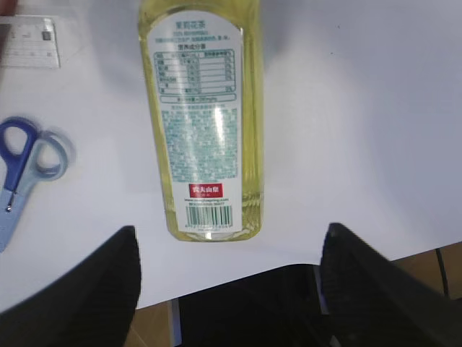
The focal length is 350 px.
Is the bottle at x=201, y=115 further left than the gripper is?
Yes
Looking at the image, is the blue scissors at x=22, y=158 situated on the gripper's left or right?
Left
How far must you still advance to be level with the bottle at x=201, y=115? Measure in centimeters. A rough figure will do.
7 cm
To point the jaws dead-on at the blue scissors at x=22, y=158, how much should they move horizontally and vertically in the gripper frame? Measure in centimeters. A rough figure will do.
Left: 15 cm, down: 3 cm
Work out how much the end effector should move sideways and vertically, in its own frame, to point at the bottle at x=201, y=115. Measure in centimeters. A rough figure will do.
Left: 1 cm, up: 2 cm
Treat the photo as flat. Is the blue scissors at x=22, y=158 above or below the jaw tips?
Above
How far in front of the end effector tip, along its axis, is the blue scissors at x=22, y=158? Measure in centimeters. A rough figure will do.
14 cm
